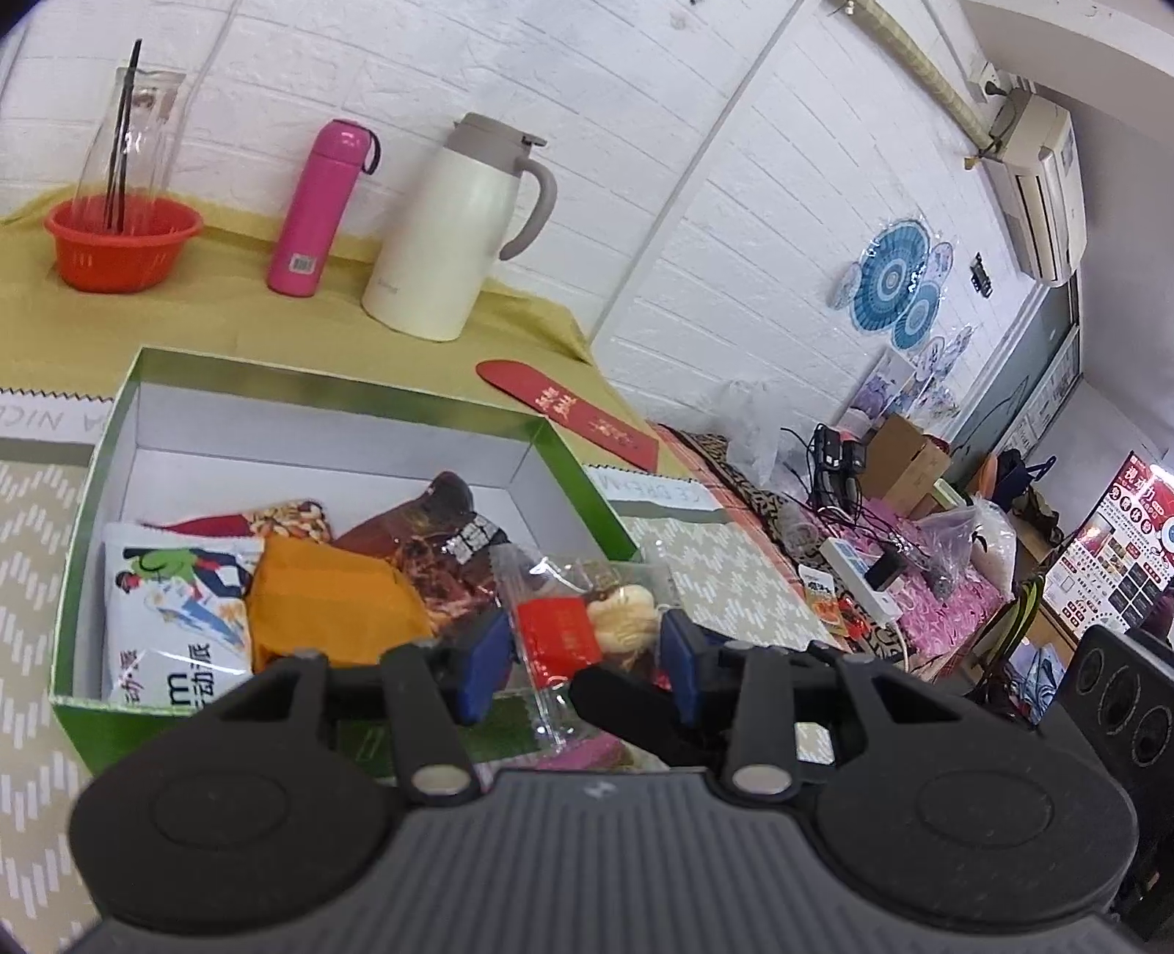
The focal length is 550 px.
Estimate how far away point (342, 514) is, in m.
0.298
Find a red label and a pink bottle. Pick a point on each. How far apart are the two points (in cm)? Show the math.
Red label: pixel (560, 650), depth ≈ 14.7 cm
Pink bottle: pixel (340, 150), depth ≈ 43.1 cm
Offset across the image ≈ 46.6 cm
Depth offset = 43.1 − 14.7 = 28.4 cm
Straight-line distance = √(offset across the image² + depth offset²) = √(46.6² + 28.4²) = 54.6 cm
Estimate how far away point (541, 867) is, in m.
0.047
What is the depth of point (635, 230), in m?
0.752
